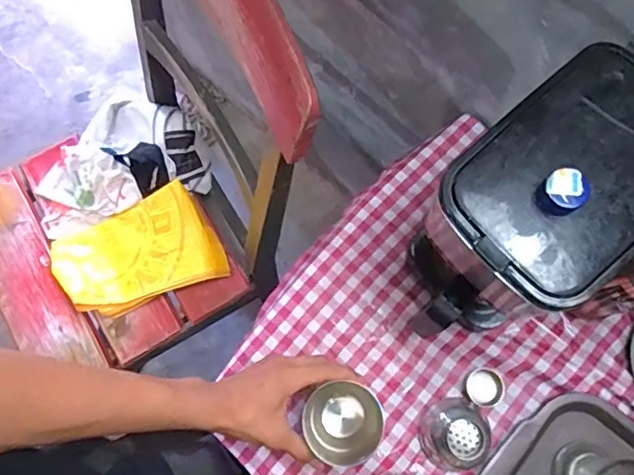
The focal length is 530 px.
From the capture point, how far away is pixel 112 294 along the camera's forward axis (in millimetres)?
854

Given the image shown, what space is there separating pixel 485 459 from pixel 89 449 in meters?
0.383

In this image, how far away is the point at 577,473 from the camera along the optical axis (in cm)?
55.1

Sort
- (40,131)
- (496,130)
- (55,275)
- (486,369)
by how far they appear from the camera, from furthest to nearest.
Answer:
(40,131) > (55,275) > (486,369) > (496,130)

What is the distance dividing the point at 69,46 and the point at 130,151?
0.760m

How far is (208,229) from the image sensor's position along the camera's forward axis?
2.890 ft

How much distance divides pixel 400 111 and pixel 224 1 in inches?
13.35

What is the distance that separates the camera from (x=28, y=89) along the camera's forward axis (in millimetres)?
1427

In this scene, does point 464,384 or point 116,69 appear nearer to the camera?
point 464,384

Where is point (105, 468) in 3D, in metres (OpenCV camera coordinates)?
(-0.163, 0.178, 0.418)

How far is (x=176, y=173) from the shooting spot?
913 millimetres

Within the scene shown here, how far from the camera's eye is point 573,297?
361 mm

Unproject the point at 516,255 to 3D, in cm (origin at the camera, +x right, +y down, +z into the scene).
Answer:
(13.9, 1.2, 36.6)

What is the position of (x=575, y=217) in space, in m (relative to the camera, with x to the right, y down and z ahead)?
(0.182, -0.014, 0.369)

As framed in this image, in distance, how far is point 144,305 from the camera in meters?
0.866

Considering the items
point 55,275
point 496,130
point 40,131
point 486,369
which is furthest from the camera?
point 40,131

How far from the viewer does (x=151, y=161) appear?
89.0 cm

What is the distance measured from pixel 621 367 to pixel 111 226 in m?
0.758

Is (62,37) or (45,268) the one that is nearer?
(45,268)

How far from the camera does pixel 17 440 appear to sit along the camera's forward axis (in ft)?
1.254

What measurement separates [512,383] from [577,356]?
0.078 metres

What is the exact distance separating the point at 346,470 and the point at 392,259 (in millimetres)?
236

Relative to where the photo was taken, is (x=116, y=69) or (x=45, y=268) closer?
(x=45, y=268)
